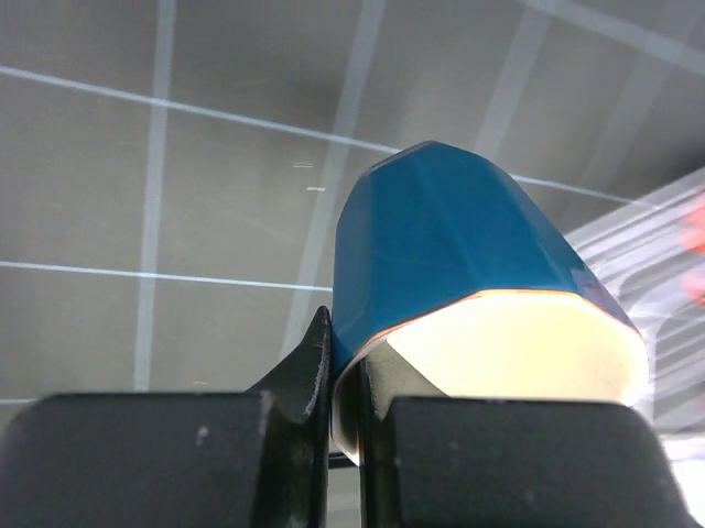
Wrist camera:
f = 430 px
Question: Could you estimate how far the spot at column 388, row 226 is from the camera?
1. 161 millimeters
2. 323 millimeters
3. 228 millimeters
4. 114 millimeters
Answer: 4

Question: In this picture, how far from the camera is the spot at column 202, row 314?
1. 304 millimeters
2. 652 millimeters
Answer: 1

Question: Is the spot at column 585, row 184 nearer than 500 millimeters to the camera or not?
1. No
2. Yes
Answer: 2

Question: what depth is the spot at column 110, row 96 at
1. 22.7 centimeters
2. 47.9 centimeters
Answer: 1

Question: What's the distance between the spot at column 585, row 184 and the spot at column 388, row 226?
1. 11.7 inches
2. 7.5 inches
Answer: 1

